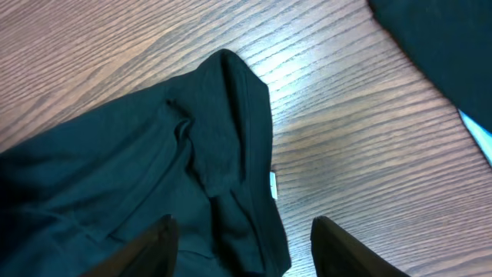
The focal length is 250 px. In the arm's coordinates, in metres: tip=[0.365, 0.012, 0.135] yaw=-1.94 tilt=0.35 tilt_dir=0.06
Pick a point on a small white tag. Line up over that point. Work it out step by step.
Small white tag: at (272, 173)
Spot straight below the gripper: (266, 158)
Offset right in the image ~ 0.006 m
Offset up in the image ~ -0.015 m
Image right, in the arm's axes = (cos(yaw), sin(yaw)) = (cos(-1.94), sin(-1.94)) = (-0.361, -0.933)
Image up, in the arm's axes = (-sin(yaw), cos(yaw)) = (0.933, -0.361)
Move = offset right * image right + offset up * image up = 0.006 * (-0.361, -0.933) + (-0.015) * (0.933, -0.361) = (-0.016, 0.000) m
New position = tip + move = (0.365, 0.012) + (-0.016, 0.000) = (0.349, 0.012) m
Distance to move = sqrt((-0.016)**2 + 0.000**2) = 0.016 m
Lined up before the move (within 0.02 m)? 0.016 < 0.02, so yes
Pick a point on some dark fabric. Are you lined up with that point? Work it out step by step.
Dark fabric: at (163, 154)
Spot straight below the gripper: (266, 158)
Offset right in the image ~ -0.099 m
Offset up in the image ~ 0.001 m
Image right, in the arm's axes = (cos(yaw), sin(yaw)) = (cos(-1.94), sin(-1.94)) = (-0.361, -0.933)
Image up, in the arm's axes = (-sin(yaw), cos(yaw)) = (0.933, -0.361)
Move = offset right * image right + offset up * image up = -0.099 * (-0.361, -0.933) + 0.001 * (0.933, -0.361) = (0.037, 0.092) m
New position = tip + move = (0.365, 0.012) + (0.037, 0.092) = (0.402, 0.104) m
Distance to move = sqrt(0.037**2 + 0.092**2) = 0.099 m
Lined up (within 0.02 m)? 0.099 >= 0.02, so no
